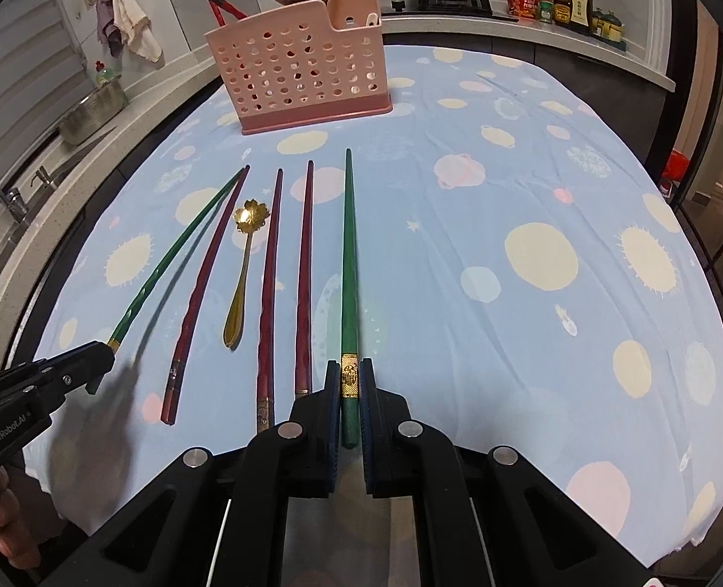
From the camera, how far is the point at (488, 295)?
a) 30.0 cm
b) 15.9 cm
b
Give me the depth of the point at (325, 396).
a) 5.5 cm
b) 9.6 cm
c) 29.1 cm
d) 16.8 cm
b
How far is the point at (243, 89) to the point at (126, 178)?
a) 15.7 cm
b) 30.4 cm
b
